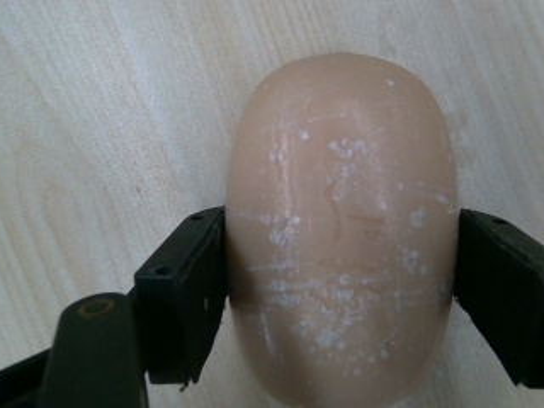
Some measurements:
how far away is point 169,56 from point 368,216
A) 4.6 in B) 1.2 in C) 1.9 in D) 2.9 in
D
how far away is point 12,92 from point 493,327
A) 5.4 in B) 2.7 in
A
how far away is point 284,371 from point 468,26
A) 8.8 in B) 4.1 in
B
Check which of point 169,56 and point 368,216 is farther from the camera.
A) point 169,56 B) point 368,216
A
